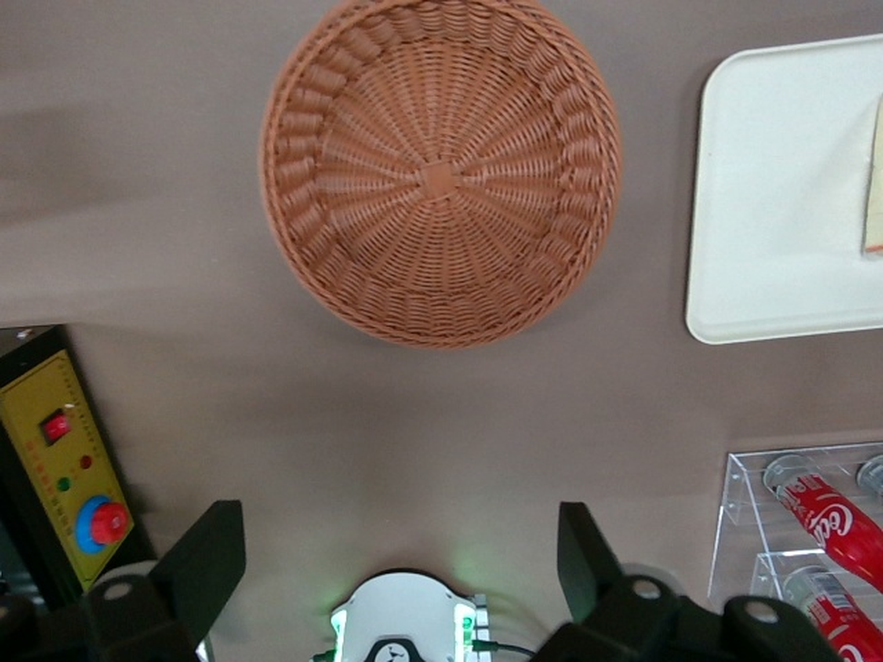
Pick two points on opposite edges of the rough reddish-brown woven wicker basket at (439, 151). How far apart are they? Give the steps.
Real span ≈ 28.6 cm
Edges: (262, 173), (618, 173)
Apparent span = 618 - 262 = 356 px
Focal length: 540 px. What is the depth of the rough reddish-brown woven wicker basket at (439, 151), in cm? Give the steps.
Depth = focal length * real span / apparent span = 540 * 28.6 / 356 = 43.4 cm
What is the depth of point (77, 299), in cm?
53.3
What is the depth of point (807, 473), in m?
0.581
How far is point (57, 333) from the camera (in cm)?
53.3
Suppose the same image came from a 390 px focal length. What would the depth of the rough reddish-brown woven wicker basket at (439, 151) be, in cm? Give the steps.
Depth = focal length * real span / apparent span = 390 * 28.6 / 356 = 31.3 cm
